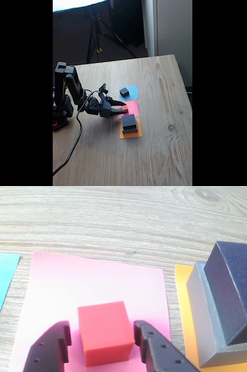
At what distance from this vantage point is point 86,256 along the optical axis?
0.636 ft

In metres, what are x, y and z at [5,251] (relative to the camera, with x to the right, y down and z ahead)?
(-0.139, -0.033, 0.182)

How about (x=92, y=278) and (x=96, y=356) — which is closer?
(x=96, y=356)

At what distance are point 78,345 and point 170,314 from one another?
0.096m

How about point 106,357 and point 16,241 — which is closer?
point 106,357

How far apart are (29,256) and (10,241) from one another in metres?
0.035

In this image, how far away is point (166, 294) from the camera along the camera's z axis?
186mm

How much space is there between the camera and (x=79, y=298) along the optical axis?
0.168 m

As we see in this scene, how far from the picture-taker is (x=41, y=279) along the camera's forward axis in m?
0.173

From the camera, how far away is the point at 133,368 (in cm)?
14.5

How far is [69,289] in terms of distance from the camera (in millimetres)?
172

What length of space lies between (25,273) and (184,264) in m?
0.188

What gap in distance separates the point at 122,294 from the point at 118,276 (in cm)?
2.2

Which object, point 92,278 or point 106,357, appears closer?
point 106,357

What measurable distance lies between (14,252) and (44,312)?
86mm

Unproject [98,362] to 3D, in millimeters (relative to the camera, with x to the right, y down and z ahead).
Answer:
(-21, 69, 136)

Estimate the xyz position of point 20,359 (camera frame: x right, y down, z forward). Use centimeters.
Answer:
(-8.8, 6.8, 13.5)

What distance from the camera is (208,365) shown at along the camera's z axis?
0.153 metres

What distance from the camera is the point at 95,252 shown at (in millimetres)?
199

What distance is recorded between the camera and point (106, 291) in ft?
0.579

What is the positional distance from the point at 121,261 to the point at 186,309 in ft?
0.291
